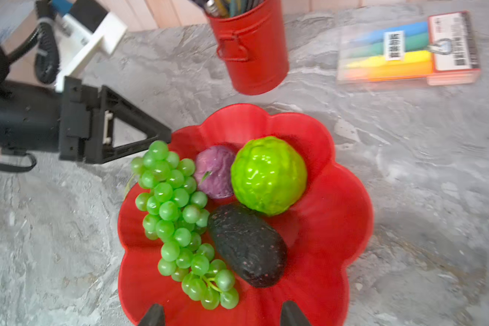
> Work out which of the bumpy lime-green ball at 267,166 and the red pencil cup at 250,38 is closer to the camera.
the bumpy lime-green ball
> I'd like to know the width of the bumpy lime-green ball at 267,166. Measure in millimeters.
69 mm
> From the camera, how far is the small purple ball at 215,158, in millimeters?
268 mm
